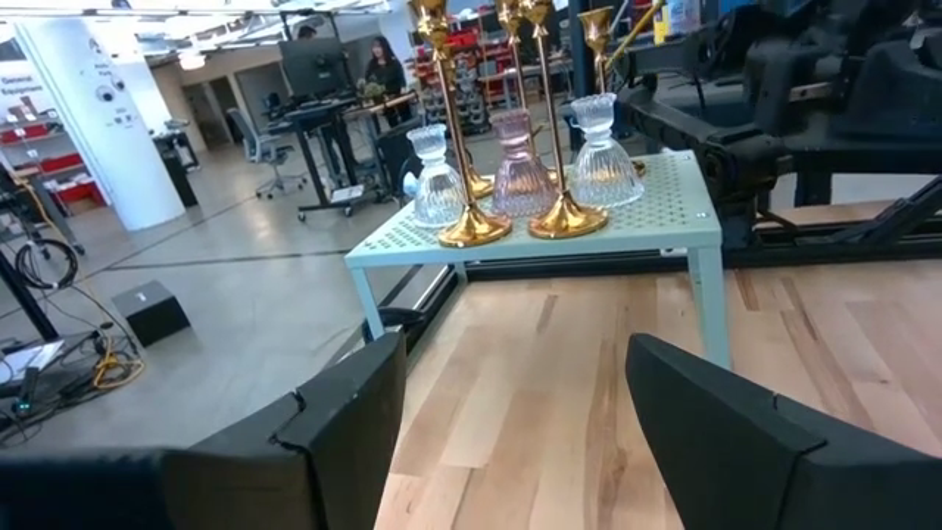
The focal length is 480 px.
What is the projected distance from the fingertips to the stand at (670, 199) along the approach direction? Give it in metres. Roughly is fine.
about 0.31 m
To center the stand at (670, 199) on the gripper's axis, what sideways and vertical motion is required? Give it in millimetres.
right 156 mm and down 27 mm
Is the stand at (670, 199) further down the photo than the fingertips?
no
